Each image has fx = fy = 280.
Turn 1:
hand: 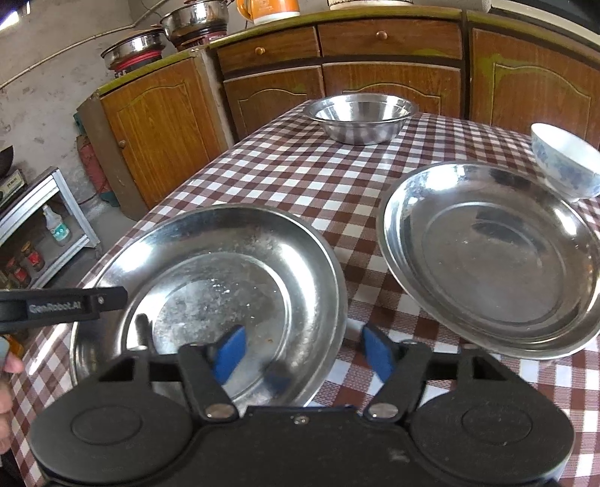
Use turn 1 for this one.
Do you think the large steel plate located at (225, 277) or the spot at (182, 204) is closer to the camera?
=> the large steel plate located at (225, 277)
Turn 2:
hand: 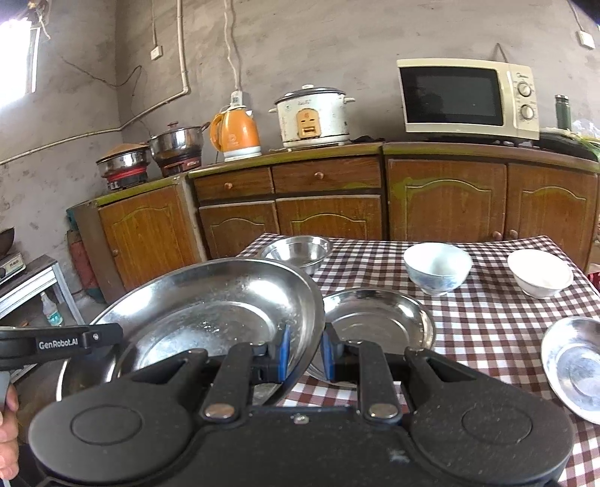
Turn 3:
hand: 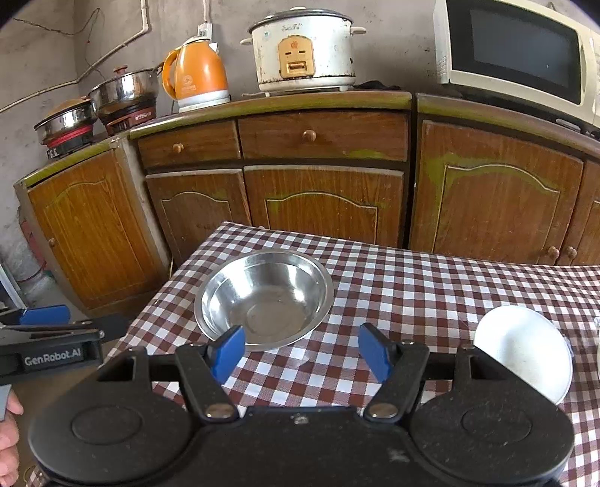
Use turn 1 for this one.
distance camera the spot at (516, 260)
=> 7.0 inches
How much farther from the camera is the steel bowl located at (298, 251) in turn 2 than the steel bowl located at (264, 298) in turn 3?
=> 10.5 inches
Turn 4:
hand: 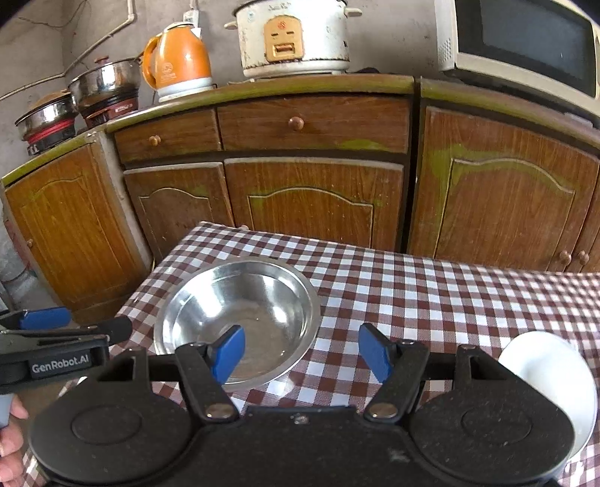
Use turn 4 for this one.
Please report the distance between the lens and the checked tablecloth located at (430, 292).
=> 12.9 inches
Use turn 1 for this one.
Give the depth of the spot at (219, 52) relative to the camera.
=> 27.1 inches
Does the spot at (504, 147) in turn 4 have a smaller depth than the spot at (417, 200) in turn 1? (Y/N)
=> N
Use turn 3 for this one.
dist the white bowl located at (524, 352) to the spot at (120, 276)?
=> 44.0 inches
